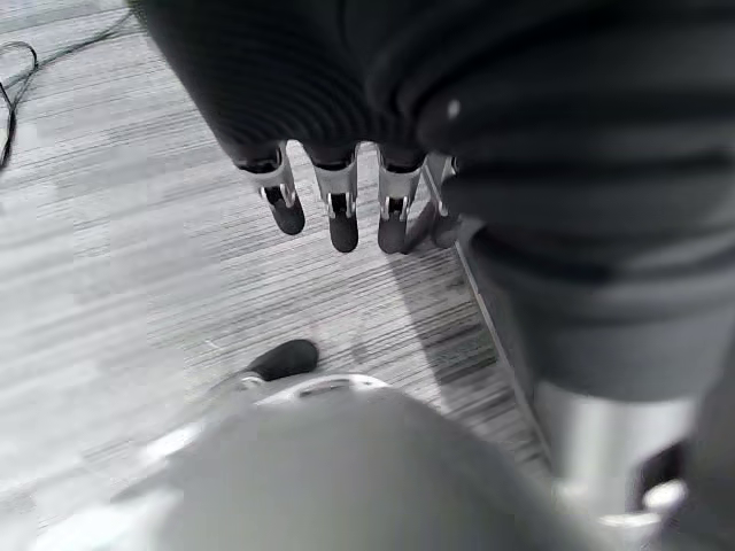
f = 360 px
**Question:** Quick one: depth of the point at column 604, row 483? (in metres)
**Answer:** Close to 0.07 metres.

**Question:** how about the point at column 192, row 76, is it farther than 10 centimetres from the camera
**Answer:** No

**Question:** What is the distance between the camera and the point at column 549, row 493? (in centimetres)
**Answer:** 11 centimetres.

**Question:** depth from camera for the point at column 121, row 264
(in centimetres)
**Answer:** That's 55 centimetres.

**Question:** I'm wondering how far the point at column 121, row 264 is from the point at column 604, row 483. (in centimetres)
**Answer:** Best guess: 66 centimetres.

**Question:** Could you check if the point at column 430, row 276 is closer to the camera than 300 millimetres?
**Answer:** No

